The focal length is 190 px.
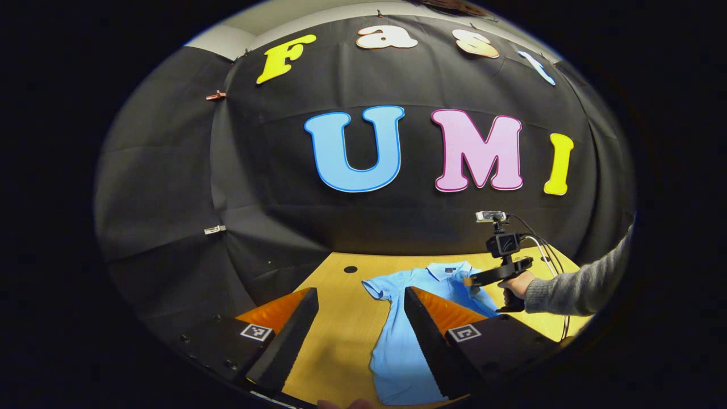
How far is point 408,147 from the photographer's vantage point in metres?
0.538

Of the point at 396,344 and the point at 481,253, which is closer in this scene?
the point at 396,344

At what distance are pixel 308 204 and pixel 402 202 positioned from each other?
0.351 meters

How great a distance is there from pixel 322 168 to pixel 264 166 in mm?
259

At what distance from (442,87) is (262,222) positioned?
3.038ft

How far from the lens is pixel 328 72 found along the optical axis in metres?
0.496

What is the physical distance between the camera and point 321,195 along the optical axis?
65.0cm

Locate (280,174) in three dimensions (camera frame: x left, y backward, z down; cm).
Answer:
(31.5, -63.9, -14.8)

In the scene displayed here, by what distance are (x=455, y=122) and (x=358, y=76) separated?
1.263 ft

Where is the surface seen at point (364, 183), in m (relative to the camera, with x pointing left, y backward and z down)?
(-0.005, -0.596, -0.093)

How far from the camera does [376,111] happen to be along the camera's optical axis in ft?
1.694

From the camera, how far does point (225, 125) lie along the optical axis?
0.561 metres

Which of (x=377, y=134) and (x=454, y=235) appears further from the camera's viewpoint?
(x=454, y=235)

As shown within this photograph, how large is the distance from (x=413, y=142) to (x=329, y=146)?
11.00 inches

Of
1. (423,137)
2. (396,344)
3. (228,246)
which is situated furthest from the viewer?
(228,246)

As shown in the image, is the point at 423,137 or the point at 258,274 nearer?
the point at 423,137

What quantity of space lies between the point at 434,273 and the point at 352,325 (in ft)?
1.157

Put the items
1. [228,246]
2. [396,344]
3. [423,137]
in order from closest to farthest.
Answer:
[396,344]
[423,137]
[228,246]

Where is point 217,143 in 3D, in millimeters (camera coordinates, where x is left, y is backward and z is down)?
(630, -551, -320)

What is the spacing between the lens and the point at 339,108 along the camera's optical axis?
532 millimetres

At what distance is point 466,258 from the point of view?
2.086 ft

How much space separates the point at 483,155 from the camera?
1.615 ft

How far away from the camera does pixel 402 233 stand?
2.220 feet
